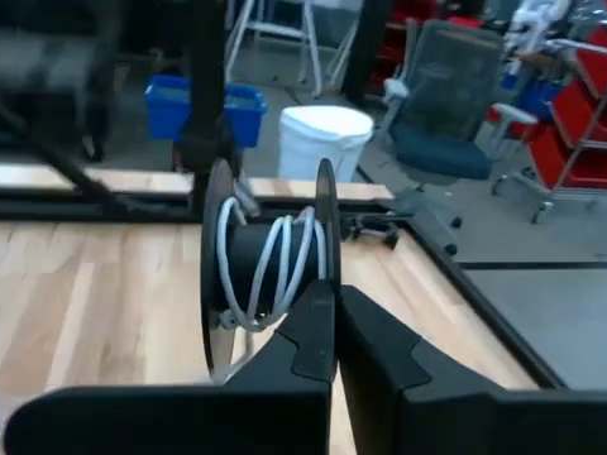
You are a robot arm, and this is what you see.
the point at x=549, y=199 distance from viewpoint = 279.2cm
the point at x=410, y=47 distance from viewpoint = 312.4cm
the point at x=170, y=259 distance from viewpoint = 56.6cm
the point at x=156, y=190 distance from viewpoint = 71.2cm
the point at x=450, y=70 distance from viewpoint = 221.7cm
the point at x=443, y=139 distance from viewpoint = 224.7cm
